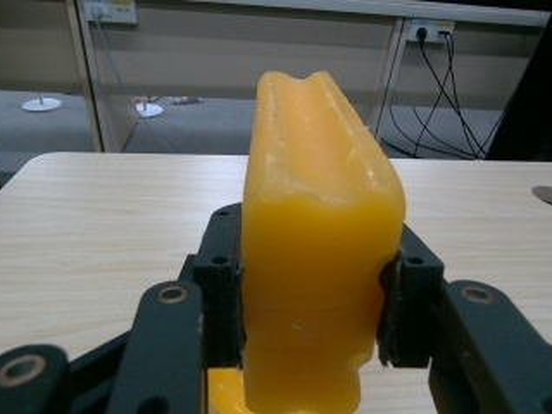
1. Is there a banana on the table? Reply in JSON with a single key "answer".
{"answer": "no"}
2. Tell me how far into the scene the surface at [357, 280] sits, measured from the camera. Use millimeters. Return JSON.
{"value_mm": 78}
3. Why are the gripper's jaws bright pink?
They're not pink; they're black.
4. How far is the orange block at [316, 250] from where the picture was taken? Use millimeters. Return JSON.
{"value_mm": 75}
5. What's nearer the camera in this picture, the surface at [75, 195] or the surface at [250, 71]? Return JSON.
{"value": "surface at [75, 195]"}
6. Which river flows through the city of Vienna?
The Danube flows through Vienna.
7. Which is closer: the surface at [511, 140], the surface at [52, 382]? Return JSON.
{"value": "surface at [52, 382]"}
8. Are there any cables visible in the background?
Yes, black ones hang there.
